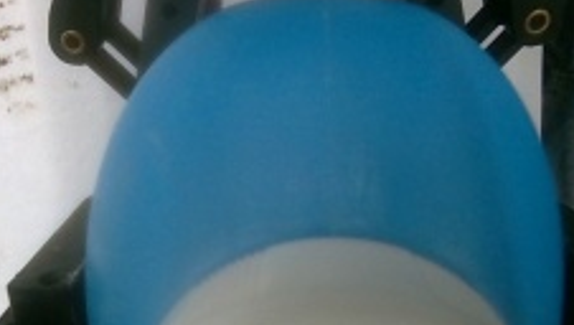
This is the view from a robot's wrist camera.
Operator: Tell me the distance between the camera and the spot at pixel [29, 77]. Reply in plain English.
Robot: Estimated at 24.5 cm.
Operator: What distance separates the bottle located at [323, 153] from the camera? Reply in plain English.
Robot: About 6.9 cm from the camera.
Operator: What's the camera's distance to the spot at pixel [196, 1]? Reply in plain English.
Robot: 11.3 cm from the camera.
Operator: Estimate, in the real 3D scene, the distance from the bottle located at [323, 153] to the spot at pixel [369, 92]. Reply in plain English.
Robot: Roughly 1.1 cm.
Operator: the depth at the spot at pixel [64, 313]? Reply in plain English.
Robot: About 7.2 cm from the camera.
Operator: Let me know the depth of the spot at pixel [369, 92]. Reply in plain English.
Robot: Around 7.2 cm.
